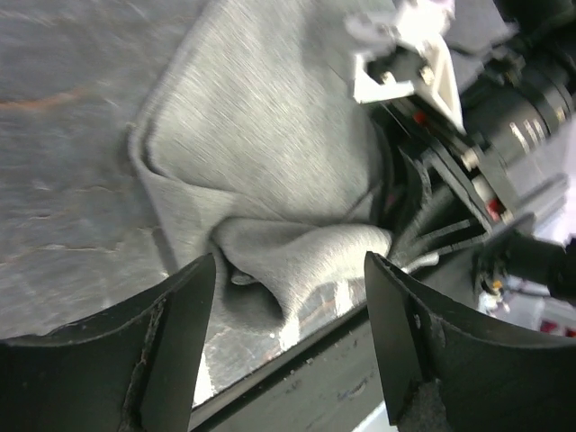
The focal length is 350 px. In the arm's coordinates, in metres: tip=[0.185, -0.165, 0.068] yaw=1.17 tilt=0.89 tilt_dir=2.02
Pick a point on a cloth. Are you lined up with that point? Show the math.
Cloth: at (256, 161)
Where the gripper would land if it went straight down: (219, 229)
Offset right in the picture ≈ 0.026 m
Offset up in the picture ≈ 0.035 m
Picture right, in the arm's axes = (cos(yaw), sin(yaw)) = (cos(1.17), sin(1.17)) = (0.390, 0.921)
Picture up, in the arm's axes = (-sin(yaw), cos(yaw)) = (-0.921, 0.390)
Move = offset right · picture right + offset up · picture up = 0.026 · (0.390, 0.921) + 0.035 · (-0.921, 0.390) = (-0.022, 0.038) m
Goal = tip + move = (0.185, -0.165) + (-0.022, 0.038) = (0.163, -0.127) m
Distance to move = √((-0.022)² + 0.038²) = 0.044 m
Lined up (within 0.02 m)? 0.044 ≥ 0.02, so no
